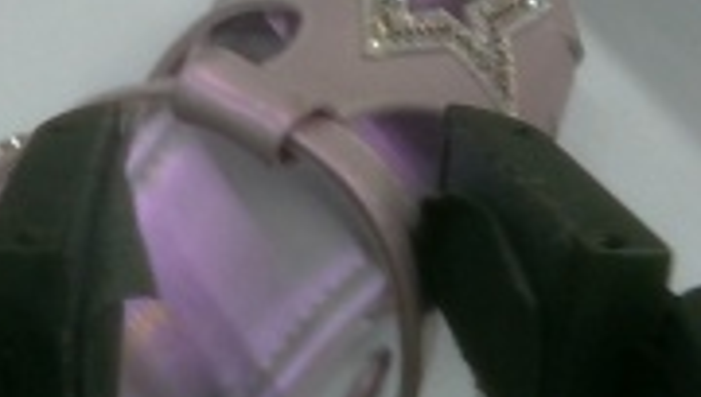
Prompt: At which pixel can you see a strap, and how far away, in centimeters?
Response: 294,130, 10 cm

